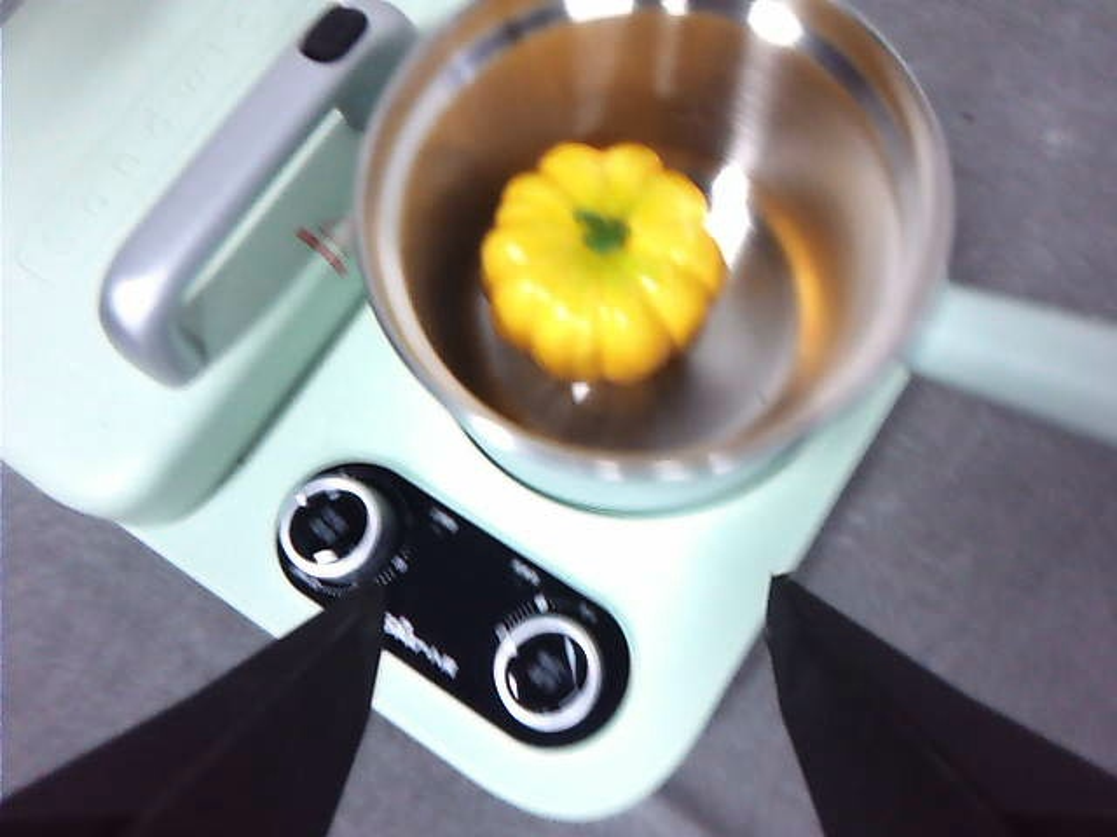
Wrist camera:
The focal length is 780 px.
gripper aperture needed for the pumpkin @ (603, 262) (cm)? Approximately 7.7 centimetres.
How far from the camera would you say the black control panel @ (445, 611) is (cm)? Looks like 26.5 centimetres.
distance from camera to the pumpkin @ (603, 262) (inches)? That's 9.5 inches.
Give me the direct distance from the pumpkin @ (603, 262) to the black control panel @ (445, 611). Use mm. It comes to 127 millimetres.
